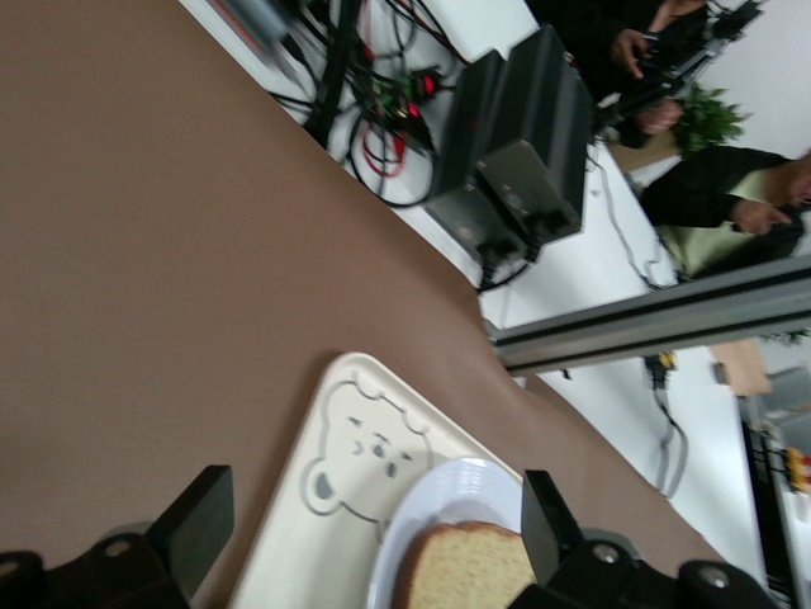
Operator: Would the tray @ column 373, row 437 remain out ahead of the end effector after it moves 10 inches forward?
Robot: no
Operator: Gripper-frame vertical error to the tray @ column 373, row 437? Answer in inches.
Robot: down 1.9 inches
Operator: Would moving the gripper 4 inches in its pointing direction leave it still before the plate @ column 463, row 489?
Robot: yes
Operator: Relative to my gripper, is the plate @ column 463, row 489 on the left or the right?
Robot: right
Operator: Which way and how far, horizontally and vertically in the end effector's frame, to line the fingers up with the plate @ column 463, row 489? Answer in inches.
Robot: right 2.0 inches, then down 3.8 inches
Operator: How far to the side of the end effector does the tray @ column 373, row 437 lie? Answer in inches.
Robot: left 0.7 inches
